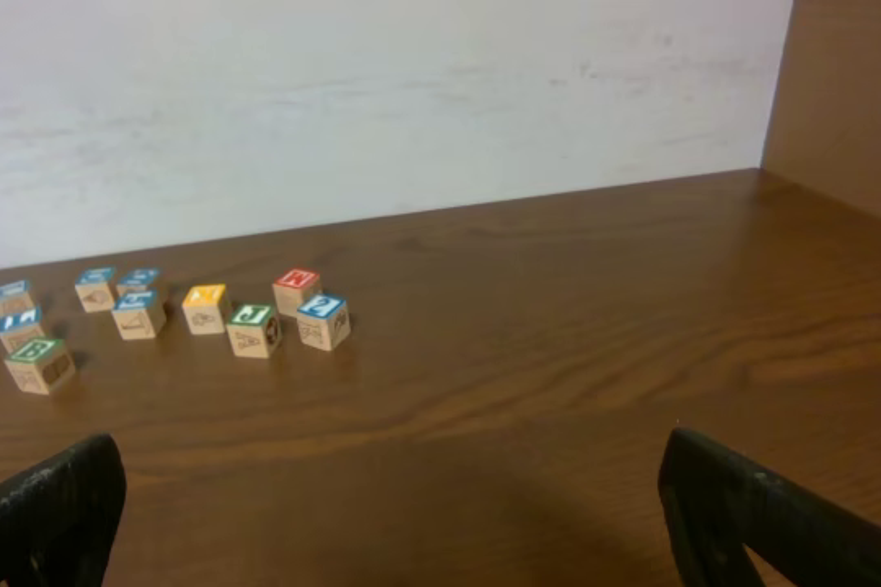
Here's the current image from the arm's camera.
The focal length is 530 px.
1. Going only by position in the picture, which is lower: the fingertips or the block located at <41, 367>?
In the picture, the fingertips appear lower than the block located at <41, 367>.
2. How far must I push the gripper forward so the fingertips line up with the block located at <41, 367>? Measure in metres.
I'd say 0.252m.
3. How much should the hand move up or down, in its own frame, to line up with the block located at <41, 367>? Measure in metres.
The gripper should go 0.139m down.
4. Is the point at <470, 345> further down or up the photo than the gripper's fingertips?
The point at <470, 345> is further up in the photo.
